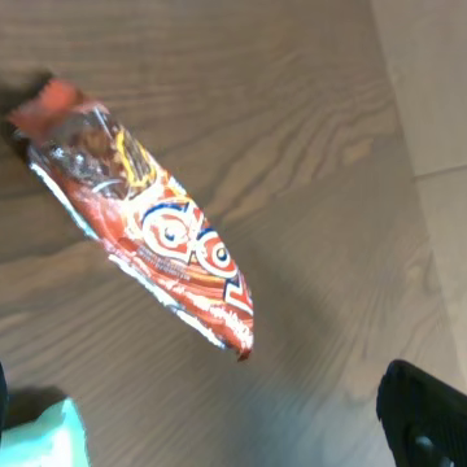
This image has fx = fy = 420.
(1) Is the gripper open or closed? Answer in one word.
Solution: Open
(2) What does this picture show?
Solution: A snack in a shiny red, brown and white wrapper lies on a brown wood-grain surface, with a teal item and black gripper parts at the edges.
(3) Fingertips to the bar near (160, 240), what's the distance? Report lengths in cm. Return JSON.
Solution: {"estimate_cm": 11.0}
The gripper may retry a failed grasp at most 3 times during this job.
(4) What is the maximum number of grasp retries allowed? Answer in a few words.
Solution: 3 times
